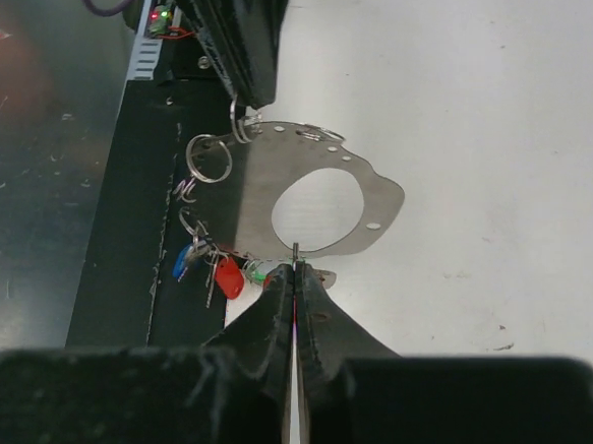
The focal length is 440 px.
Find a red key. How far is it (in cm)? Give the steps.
Location: (227, 276)
Opposite edges: (219, 262), (239, 293)
Size in the image = sqrt((239 - 219)^2 + (293 - 262)^2) = 37 px
Physical size: about 3.3 cm
Depth = focal length * physical size / size in the image = 440 * 3.3 / 37 = 39.2 cm
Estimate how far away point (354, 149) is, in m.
0.435
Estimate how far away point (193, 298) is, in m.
0.387
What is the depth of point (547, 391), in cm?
3.1
